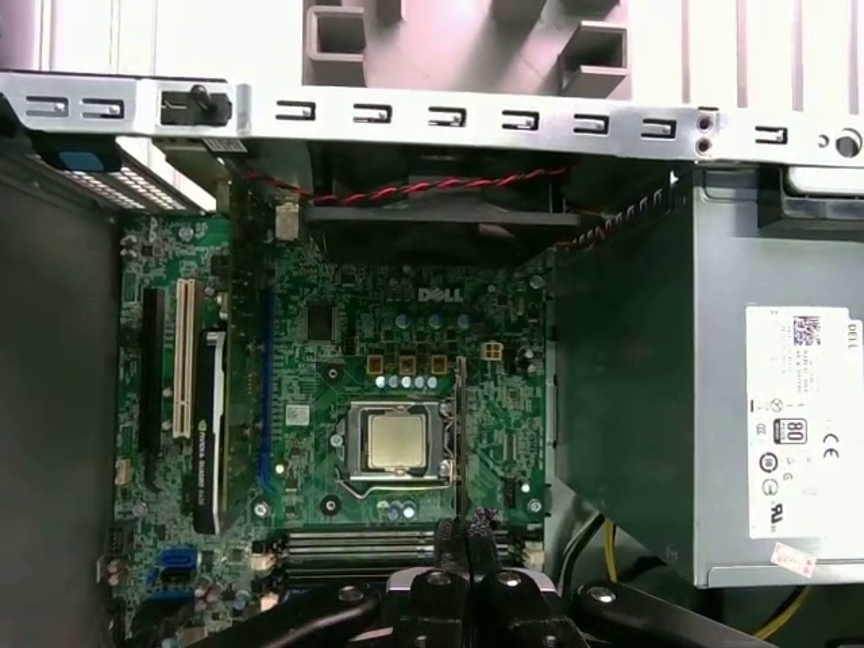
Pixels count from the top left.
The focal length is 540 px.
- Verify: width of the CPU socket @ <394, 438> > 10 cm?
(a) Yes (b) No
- (b)
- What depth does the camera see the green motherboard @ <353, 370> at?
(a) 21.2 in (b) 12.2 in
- (b)
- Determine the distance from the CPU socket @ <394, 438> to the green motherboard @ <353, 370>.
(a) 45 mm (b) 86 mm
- (a)
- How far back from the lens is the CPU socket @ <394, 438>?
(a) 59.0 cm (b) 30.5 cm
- (b)
